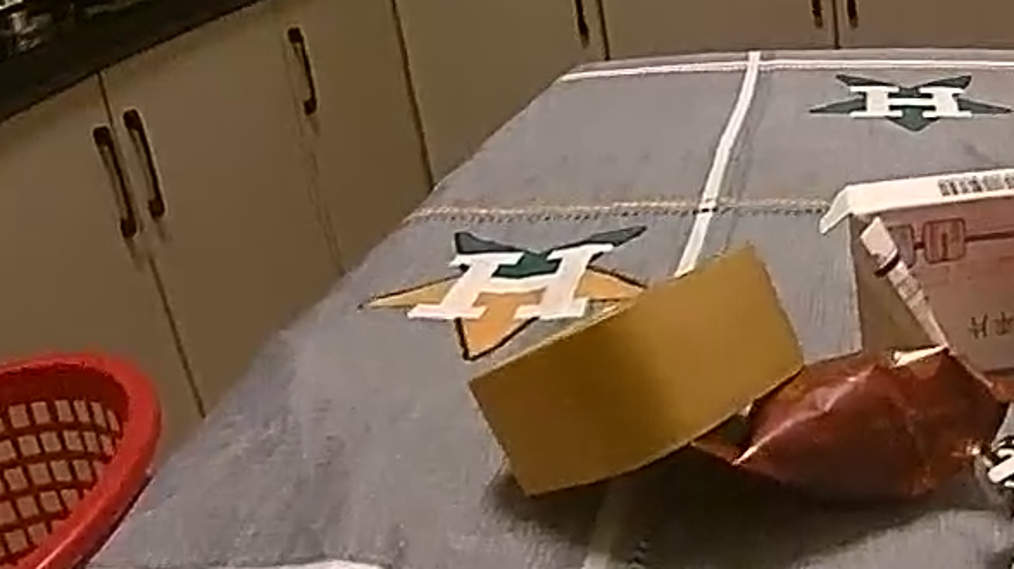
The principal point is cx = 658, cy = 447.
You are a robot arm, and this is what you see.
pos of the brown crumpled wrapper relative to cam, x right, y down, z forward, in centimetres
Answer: (4.5, -0.3, 22.4)
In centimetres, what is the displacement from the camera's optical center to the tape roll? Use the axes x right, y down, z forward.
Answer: (-0.3, -1.0, 21.7)
